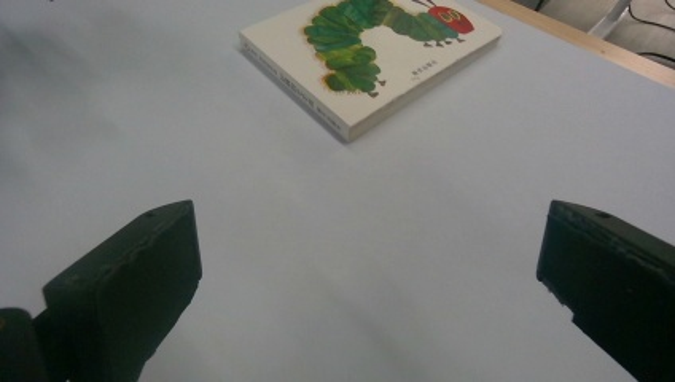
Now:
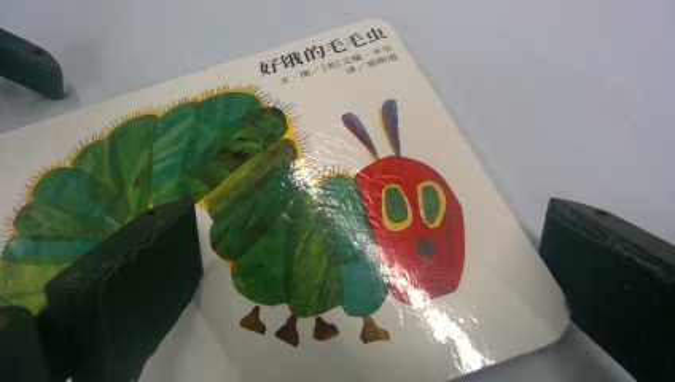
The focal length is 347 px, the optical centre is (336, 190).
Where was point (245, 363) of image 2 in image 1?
[247, 191]
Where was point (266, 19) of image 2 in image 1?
[230, 38]
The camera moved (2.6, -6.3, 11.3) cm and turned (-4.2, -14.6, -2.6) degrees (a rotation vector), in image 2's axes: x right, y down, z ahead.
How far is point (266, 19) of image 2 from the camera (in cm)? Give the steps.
In image 1: (230, 38)
Lens distortion: small
With the camera's turn undone = (230, 38) rotated by (4.2, 14.6, 2.6) degrees = (327, 11)
Parallax in x = 327 - 266 = 61 px
Pixels from centre = 327 - 336 = -9 px
Depth = (focal length * move right - pixels from centre * move ahead) / parallax = (347 * 2.6 - (-9) * 11.3) / 61 = (902.2 - (-101.7)) / 61 = 1003.9 / 61 = 16.5 cm
